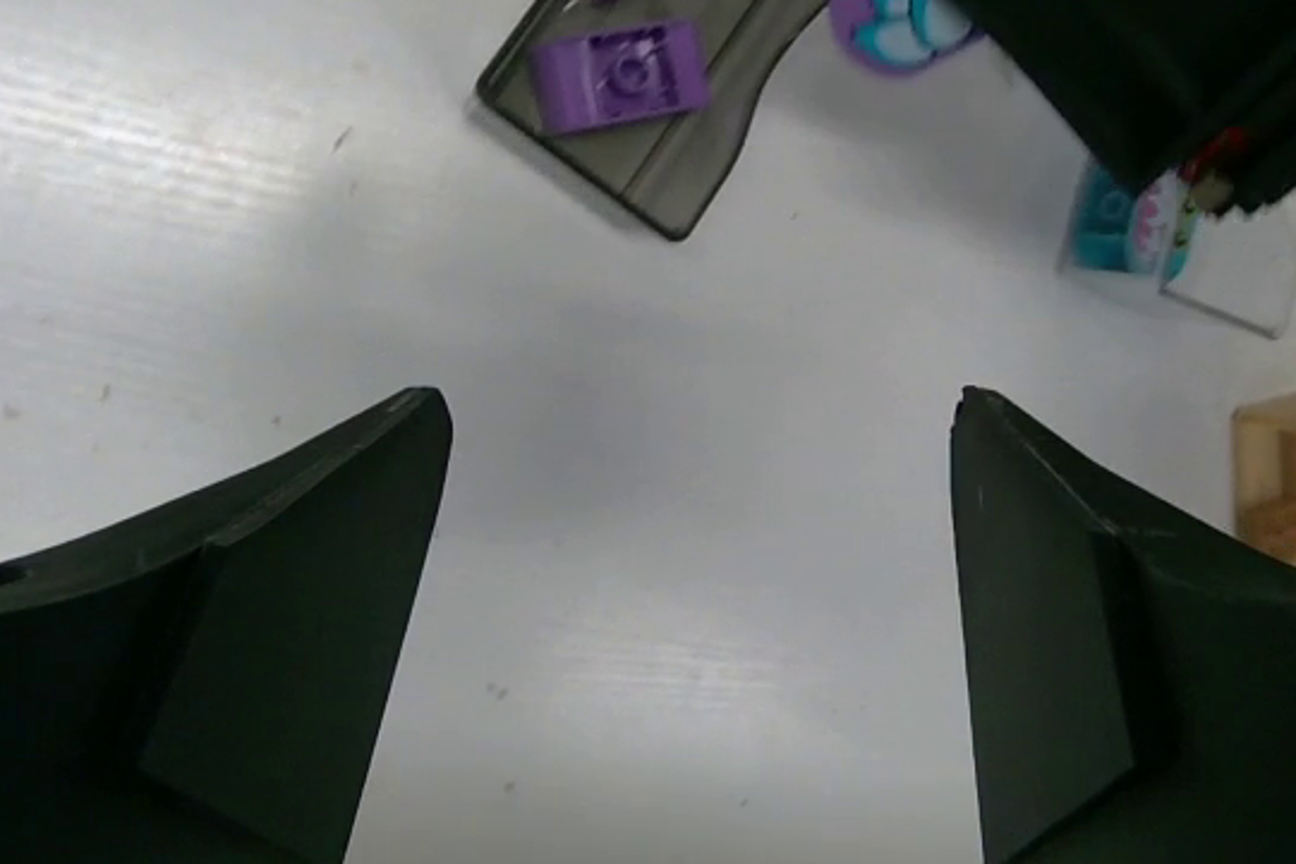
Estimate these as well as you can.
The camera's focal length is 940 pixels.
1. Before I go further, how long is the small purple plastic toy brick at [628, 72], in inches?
2.4 inches.
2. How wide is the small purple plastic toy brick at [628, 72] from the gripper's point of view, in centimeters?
3.0 centimeters.
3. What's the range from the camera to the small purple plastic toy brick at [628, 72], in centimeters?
33.3 centimeters.
